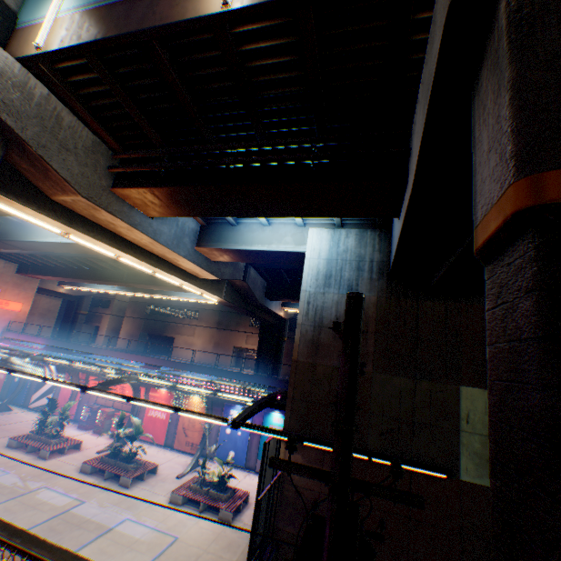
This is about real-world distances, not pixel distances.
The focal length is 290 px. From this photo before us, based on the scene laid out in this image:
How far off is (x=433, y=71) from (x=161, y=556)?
61.6 feet

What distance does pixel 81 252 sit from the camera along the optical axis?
19811 millimetres

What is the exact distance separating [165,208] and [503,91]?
10435 mm

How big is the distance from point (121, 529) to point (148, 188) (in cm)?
1588

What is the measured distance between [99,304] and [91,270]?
31087 mm

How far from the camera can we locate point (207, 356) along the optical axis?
48.4 meters

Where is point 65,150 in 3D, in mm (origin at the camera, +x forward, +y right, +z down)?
(8558, -6319, -3813)

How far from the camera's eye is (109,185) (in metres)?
10.1

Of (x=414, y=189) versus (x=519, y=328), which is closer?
(x=519, y=328)

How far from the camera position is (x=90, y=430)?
2637 cm

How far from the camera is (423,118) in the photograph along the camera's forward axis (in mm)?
5307

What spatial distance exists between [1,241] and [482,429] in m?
29.1

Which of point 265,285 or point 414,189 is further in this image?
point 265,285

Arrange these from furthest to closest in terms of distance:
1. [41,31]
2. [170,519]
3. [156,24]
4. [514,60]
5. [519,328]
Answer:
[170,519], [41,31], [156,24], [514,60], [519,328]

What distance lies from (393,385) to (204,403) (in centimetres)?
1885

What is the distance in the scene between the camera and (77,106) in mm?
8525

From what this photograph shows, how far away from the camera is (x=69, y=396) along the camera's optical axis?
28.8m

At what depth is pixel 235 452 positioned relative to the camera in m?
23.1

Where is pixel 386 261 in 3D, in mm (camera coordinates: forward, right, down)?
(12278, 4490, -807)

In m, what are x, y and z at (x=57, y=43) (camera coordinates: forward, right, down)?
(7.01, -5.34, -5.69)

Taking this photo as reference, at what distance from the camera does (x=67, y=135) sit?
339 inches

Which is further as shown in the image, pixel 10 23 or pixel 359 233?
pixel 359 233

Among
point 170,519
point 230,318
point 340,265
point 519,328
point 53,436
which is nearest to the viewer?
point 519,328
